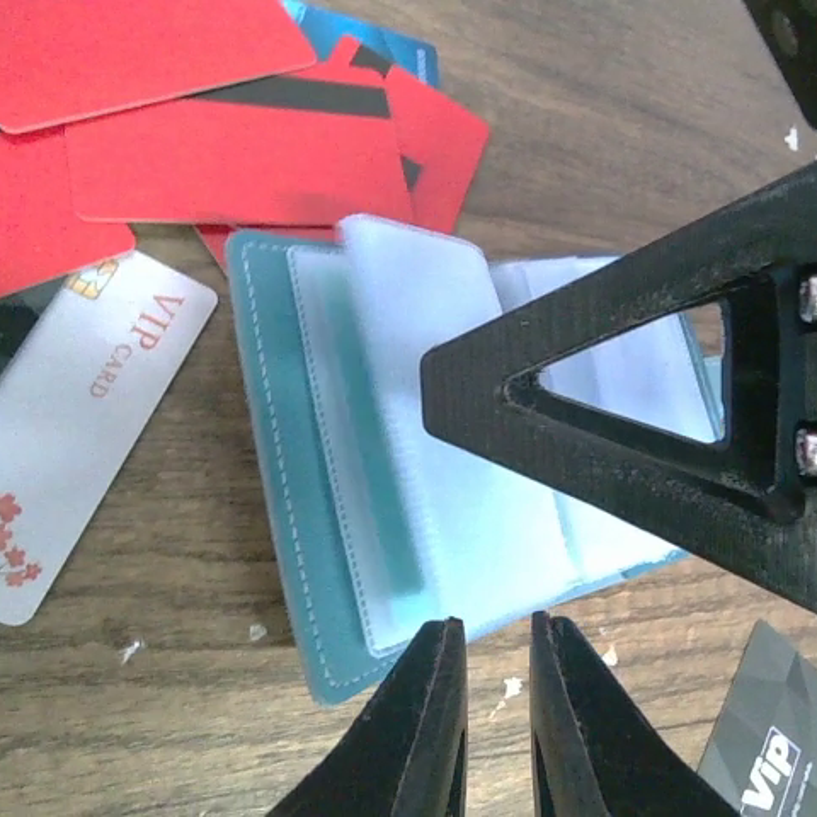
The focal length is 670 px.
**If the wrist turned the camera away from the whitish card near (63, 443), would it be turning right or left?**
right

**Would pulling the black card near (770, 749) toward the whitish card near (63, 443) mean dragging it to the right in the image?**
no

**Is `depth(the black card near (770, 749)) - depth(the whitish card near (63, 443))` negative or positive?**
positive

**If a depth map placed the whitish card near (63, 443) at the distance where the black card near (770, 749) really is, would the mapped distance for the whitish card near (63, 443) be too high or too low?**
too high

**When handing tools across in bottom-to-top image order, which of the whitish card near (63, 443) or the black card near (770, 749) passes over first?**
the black card

